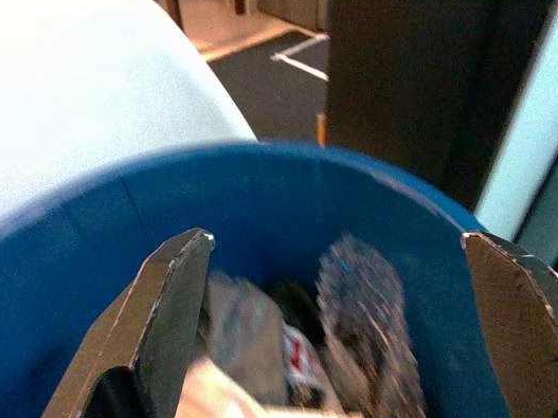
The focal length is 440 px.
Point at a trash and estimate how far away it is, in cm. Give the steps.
Location: (360, 296)
Endpoints: (323, 351), (409, 334)
Apparent size = √((409 − 323)² + (351 − 334)²) = 88 px
Real size ≈ 5.8 cm
Distance = focal length × real size ÷ apparent size = 440 × 5.8 ÷ 88 = 29.0 cm
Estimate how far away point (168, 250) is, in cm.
9.2
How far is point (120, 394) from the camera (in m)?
0.068
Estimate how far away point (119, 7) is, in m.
0.316
